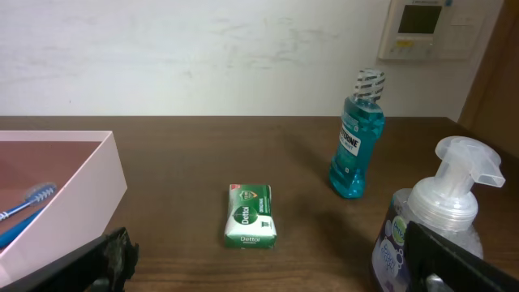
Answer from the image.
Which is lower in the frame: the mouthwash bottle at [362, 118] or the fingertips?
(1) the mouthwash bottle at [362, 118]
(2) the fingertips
(2) the fingertips
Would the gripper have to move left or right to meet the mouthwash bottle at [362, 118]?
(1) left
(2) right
(2) right
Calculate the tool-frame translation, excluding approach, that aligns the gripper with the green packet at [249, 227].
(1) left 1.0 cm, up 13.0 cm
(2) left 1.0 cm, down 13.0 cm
(2) left 1.0 cm, down 13.0 cm
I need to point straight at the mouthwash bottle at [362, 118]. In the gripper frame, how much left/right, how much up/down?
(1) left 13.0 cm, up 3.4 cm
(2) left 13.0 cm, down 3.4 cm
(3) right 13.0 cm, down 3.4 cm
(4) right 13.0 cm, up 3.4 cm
(3) right 13.0 cm, down 3.4 cm
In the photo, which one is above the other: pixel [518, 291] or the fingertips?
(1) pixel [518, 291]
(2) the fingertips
(2) the fingertips
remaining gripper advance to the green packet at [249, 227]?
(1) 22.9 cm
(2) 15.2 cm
(2) 15.2 cm
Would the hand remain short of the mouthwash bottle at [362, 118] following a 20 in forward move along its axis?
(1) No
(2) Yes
(1) No
